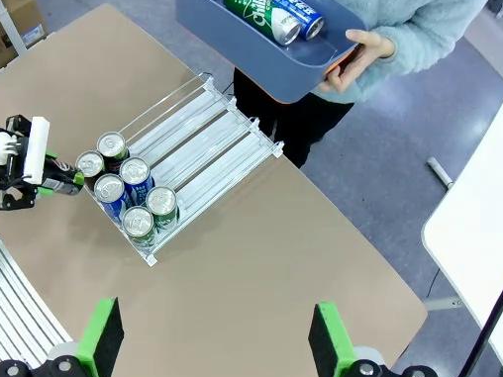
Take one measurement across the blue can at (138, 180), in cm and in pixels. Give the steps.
True span ≈ 4.8 cm
Endpoints: (126, 186), (151, 174)
Apparent span = √((151 − 126)² + (186 − 174)²) = 28 px
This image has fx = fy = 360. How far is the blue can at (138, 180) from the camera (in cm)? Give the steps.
Depth = focal length × true span / apparent span = 360 × 4.8 / 28 = 61.7 cm
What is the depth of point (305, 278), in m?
0.702
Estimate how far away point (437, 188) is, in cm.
180.7
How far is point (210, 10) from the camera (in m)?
0.506
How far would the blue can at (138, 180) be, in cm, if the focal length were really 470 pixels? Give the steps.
Depth = focal length × true span / apparent span = 470 × 4.8 / 28 = 80.6 cm
